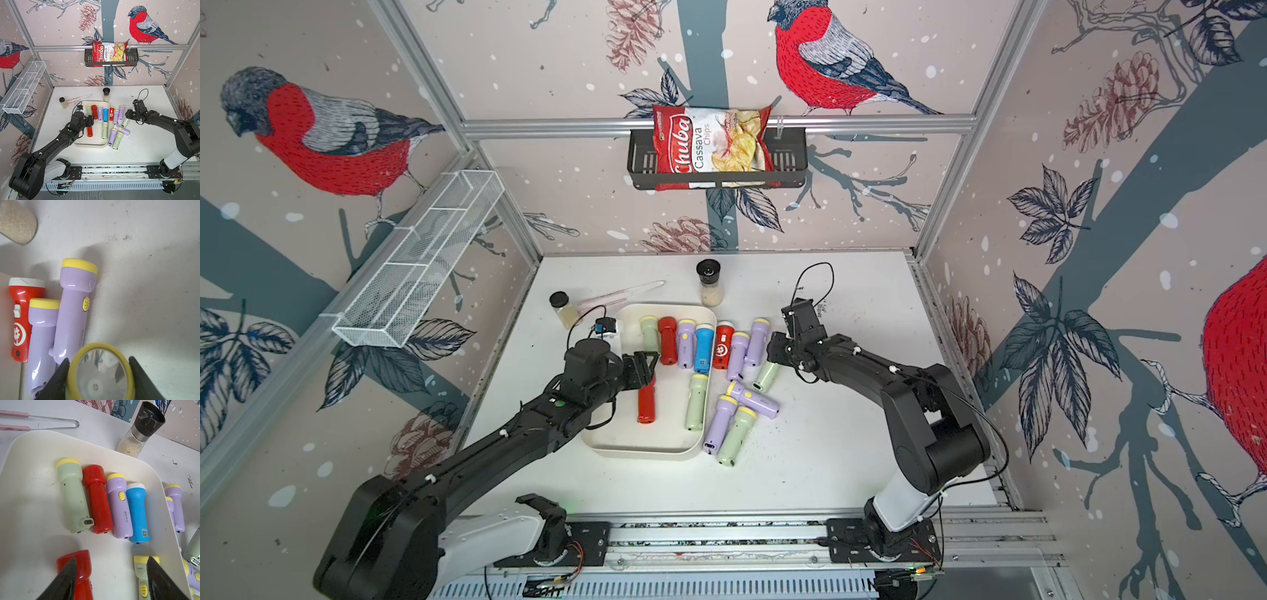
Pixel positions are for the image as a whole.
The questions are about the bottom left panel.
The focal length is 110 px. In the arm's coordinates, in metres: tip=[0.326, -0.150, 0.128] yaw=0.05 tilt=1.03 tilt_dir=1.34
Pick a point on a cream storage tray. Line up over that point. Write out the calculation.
Cream storage tray: pixel (29, 503)
Spot straight below the gripper: (88, 562)
Error right in the image ≈ -0.097 m
Error up in the image ≈ 0.081 m
Image right, in the arm's axes = (cos(yaw), sin(yaw)) = (cos(0.05), sin(0.05)) = (0.999, 0.050)
Image up, in the arm's axes = (-sin(yaw), cos(yaw)) = (-0.050, 0.999)
Move = error right × image right + error up × image up = -0.097 × (0.999, 0.050) + 0.081 × (-0.050, 0.999) = (-0.101, 0.076) m
New position = tip + move = (0.326, -0.150) + (-0.101, 0.076) = (0.225, -0.074) m
Length of the move = √((-0.101)² + 0.076²) = 0.126 m
Lined up before the move (within 0.02 m)? 0.126 ≥ 0.02, so no
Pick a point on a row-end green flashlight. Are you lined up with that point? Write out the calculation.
Row-end green flashlight: pixel (73, 497)
Spot straight below the gripper: (88, 562)
Error right in the image ≈ -0.035 m
Error up in the image ≈ 0.090 m
Image right, in the arm's axes = (cos(yaw), sin(yaw)) = (cos(0.05), sin(0.05)) = (0.999, 0.050)
Image up, in the arm's axes = (-sin(yaw), cos(yaw)) = (-0.050, 0.999)
Move = error right × image right + error up × image up = -0.035 × (0.999, 0.050) + 0.090 × (-0.050, 0.999) = (-0.039, 0.088) m
New position = tip + move = (0.326, -0.150) + (-0.039, 0.088) = (0.287, -0.062) m
Length of the move = √((-0.039)² + 0.088²) = 0.096 m
Lined up (within 0.02 m)? 0.096 ≥ 0.02, so no
